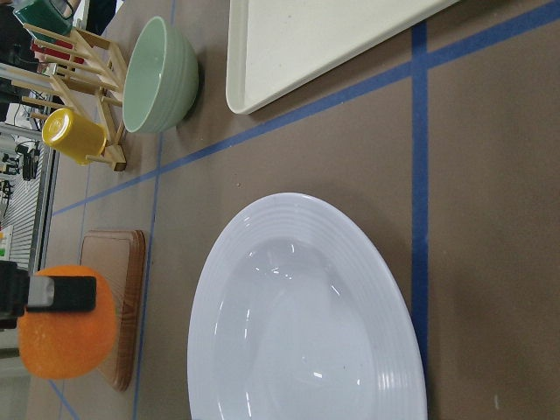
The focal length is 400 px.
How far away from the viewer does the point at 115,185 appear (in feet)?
2.26

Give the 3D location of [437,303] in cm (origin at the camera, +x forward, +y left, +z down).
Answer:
(20.8, -8.1, 4.9)

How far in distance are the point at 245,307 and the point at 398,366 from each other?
0.487 feet

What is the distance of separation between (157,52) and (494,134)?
1.404 ft

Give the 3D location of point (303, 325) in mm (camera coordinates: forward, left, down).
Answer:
(275, -16, 79)

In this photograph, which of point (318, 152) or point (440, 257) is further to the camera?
point (318, 152)

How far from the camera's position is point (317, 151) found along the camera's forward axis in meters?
0.30

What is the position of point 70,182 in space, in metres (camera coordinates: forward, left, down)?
(1.009, 0.525, -0.065)

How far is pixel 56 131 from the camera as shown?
24.40 inches

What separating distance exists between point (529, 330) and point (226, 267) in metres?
0.21

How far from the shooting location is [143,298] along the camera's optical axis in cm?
52.5

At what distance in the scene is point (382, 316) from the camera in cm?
19.8

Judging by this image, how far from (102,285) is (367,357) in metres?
0.17

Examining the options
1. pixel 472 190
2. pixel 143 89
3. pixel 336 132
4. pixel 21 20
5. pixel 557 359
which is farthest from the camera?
pixel 21 20

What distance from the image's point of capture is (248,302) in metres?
0.31

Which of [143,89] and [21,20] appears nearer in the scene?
[143,89]

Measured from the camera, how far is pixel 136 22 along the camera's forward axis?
2.383ft

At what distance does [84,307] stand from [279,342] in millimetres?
133

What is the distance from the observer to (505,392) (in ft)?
0.58

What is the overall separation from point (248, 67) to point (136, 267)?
30.9cm

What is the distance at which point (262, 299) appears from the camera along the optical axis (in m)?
0.31

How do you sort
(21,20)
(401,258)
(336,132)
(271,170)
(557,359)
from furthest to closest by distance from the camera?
(21,20), (271,170), (336,132), (401,258), (557,359)
